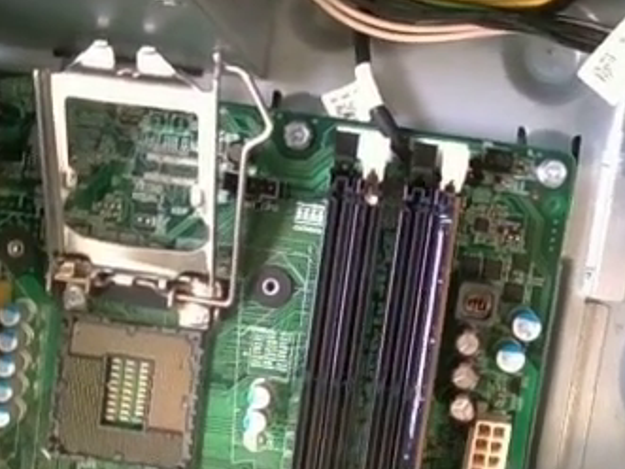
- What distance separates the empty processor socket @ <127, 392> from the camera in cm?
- Around 21.9 centimetres.
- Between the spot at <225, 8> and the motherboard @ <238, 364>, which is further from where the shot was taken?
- The motherboard @ <238, 364>.
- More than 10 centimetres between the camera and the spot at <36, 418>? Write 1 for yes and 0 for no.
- 1
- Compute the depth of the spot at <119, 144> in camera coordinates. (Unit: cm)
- Around 21.8 centimetres.
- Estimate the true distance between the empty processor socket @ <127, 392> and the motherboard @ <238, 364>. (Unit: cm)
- Around 3.4 centimetres.
